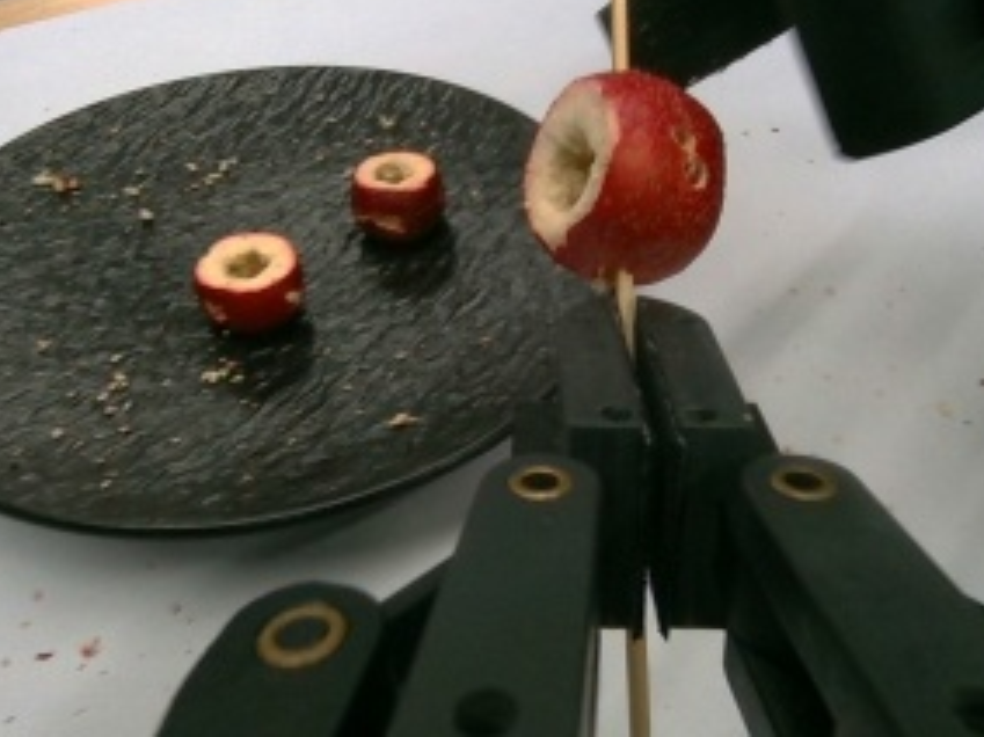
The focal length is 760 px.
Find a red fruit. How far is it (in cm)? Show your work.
Location: (624, 175)
Endpoints: (618, 271), (633, 70)
Span in the image = √((633 - 618)² + (271 - 70)²) = 202 px
Physical span ≈ 2.5 cm
Distance = focal length × physical span / span in the image = 760 × 2.5 / 202 = 9.4 cm
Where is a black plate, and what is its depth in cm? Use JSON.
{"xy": [53, 384], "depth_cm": 18.9}
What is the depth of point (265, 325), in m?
0.209
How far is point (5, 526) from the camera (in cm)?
17.7
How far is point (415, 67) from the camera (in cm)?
35.4
